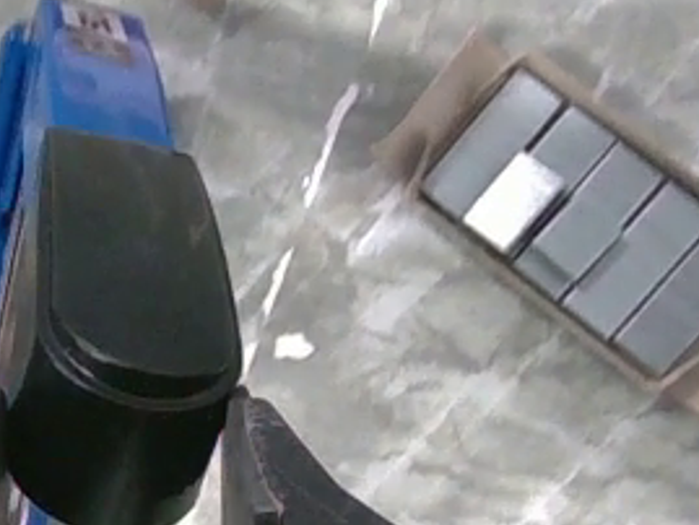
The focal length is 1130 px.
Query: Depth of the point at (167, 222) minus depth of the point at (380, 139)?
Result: Around -12.5 cm.
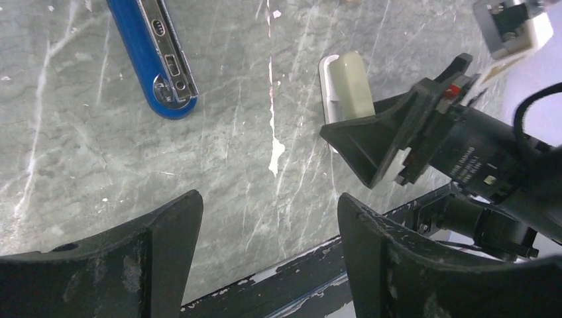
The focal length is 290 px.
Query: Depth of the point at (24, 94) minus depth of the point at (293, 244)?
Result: Around -15.8 cm.
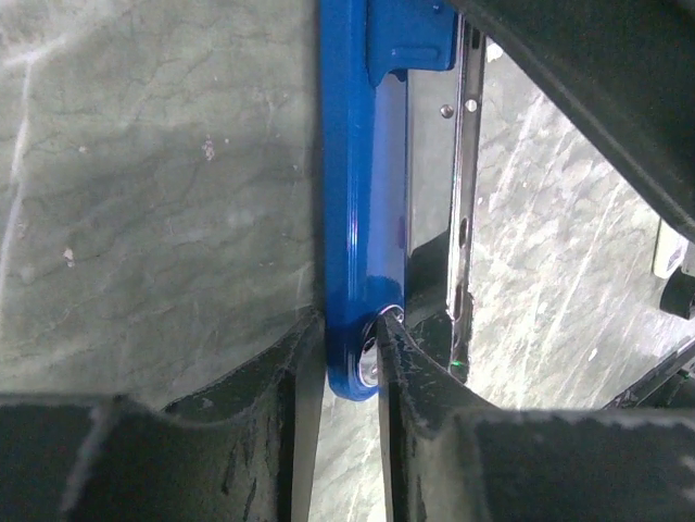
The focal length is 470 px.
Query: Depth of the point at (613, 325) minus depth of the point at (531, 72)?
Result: Around 24.1 cm.
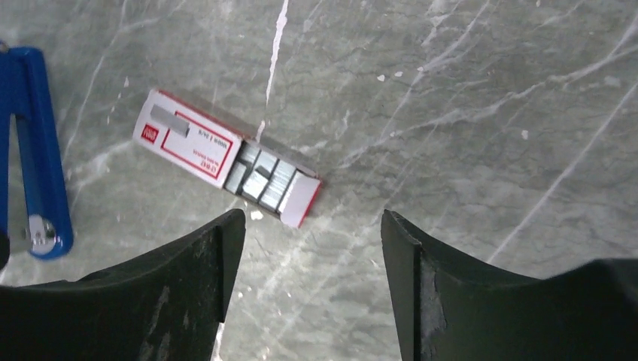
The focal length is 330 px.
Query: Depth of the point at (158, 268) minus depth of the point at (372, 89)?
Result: Around -12.1 cm.
